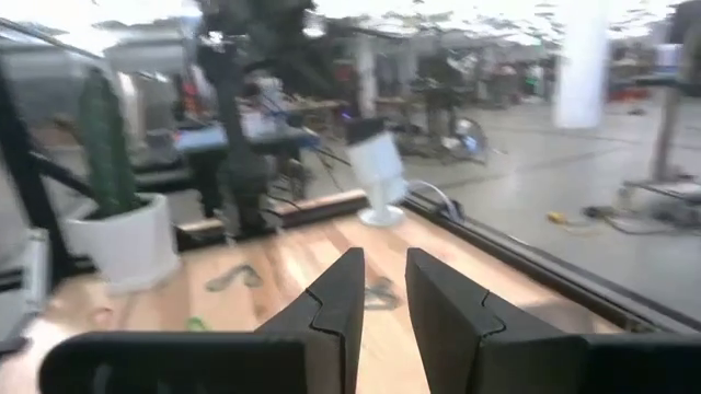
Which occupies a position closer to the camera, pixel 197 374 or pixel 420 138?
pixel 197 374

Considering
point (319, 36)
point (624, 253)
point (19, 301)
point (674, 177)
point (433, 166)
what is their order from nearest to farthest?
point (319, 36) → point (19, 301) → point (624, 253) → point (674, 177) → point (433, 166)

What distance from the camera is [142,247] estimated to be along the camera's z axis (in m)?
0.588

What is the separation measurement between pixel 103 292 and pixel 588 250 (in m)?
2.664

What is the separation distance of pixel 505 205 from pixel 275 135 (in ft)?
8.207

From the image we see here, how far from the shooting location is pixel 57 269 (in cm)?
65.6

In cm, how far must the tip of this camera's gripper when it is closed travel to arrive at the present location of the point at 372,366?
34.1

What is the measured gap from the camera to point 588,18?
4.280 m

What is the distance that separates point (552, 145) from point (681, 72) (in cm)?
206.6

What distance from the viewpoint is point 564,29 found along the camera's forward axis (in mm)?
4437

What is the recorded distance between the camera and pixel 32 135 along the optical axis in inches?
23.75

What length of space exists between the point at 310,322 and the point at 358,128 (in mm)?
713

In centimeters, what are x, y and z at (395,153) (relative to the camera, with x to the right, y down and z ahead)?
(9.6, -9.7, 76.9)

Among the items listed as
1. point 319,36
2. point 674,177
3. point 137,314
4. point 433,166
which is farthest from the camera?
point 433,166

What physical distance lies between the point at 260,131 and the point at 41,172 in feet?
2.561

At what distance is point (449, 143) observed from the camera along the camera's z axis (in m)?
4.725

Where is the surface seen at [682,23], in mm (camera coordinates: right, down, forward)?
(2356, -1247, 2521)

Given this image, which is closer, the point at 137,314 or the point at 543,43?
the point at 137,314

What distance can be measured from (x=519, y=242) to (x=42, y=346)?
2.612 meters

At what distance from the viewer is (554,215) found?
2892mm

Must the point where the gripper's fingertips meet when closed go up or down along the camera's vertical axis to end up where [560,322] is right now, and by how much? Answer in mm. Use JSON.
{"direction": "down", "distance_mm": 101}

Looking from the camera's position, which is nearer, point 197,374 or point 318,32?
point 197,374

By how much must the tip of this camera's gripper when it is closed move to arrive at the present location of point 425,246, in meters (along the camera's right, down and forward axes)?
(0.130, 0.073, 0.567)

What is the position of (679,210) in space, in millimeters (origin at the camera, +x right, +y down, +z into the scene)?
(2481, 90, 2668)

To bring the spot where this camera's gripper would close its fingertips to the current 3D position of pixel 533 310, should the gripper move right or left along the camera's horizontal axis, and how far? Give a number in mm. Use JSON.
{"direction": "right", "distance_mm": 174}

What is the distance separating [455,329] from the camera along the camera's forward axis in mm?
69

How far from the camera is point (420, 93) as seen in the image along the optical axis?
5.035 m
